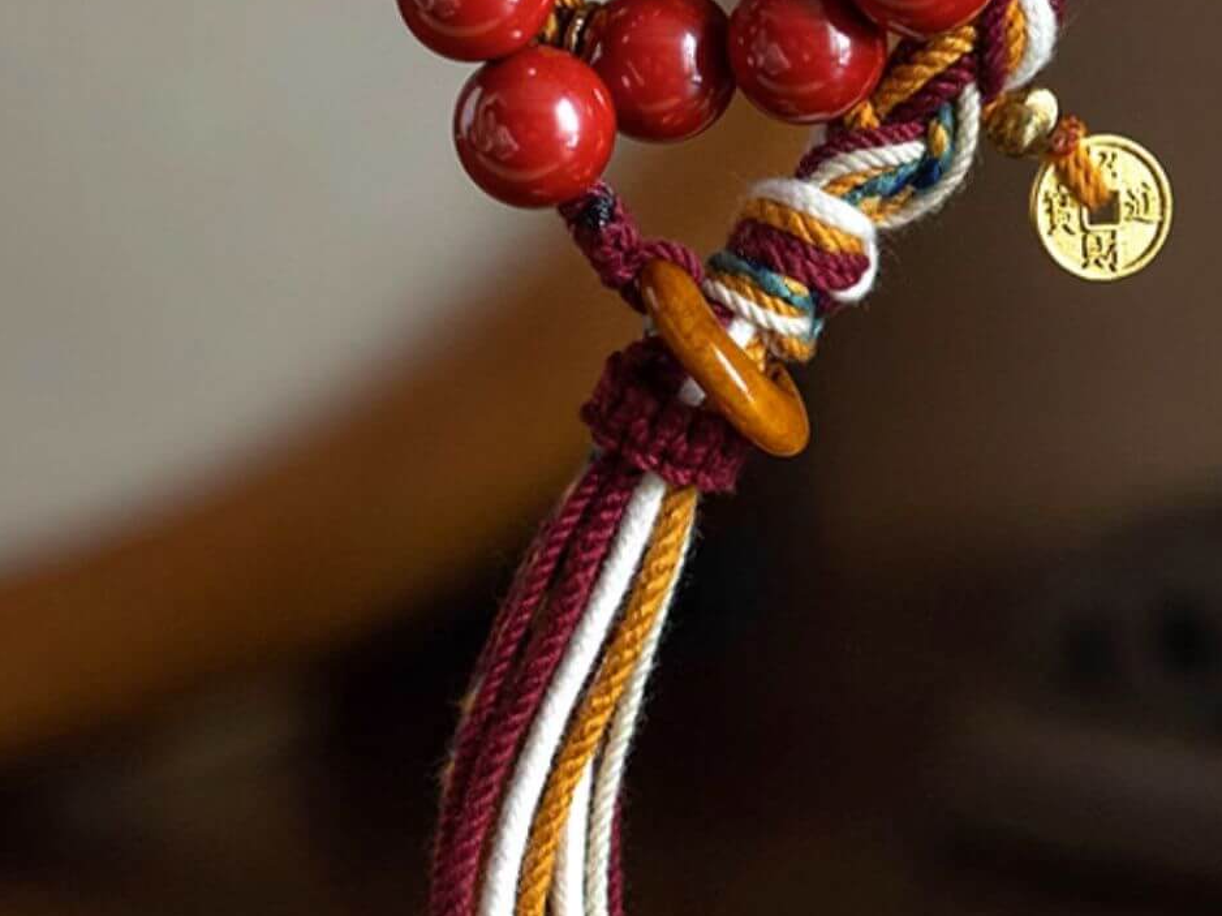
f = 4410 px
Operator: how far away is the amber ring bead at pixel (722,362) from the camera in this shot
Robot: About 0.334 metres
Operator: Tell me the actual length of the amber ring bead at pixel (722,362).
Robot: About 0.018 metres
